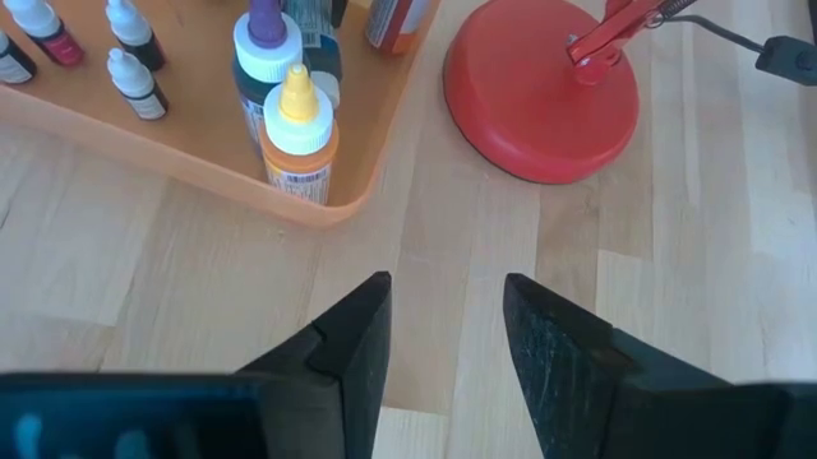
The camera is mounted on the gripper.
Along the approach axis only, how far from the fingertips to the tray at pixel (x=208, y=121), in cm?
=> Estimated 16.3 cm.
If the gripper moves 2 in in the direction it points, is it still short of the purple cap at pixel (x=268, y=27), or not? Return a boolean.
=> True
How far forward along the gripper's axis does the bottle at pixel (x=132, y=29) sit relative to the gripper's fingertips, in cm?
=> Around 14.5 cm to go.
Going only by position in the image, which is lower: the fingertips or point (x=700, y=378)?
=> In the image, point (x=700, y=378) appears lower than the fingertips.
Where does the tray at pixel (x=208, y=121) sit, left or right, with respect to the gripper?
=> The answer is left.
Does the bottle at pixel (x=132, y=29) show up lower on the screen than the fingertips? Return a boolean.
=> False.
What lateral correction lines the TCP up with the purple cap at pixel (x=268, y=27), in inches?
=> Something like 2.6 in to the left.
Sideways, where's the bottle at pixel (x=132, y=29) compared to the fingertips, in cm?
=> I'd say 15.7 cm to the left.
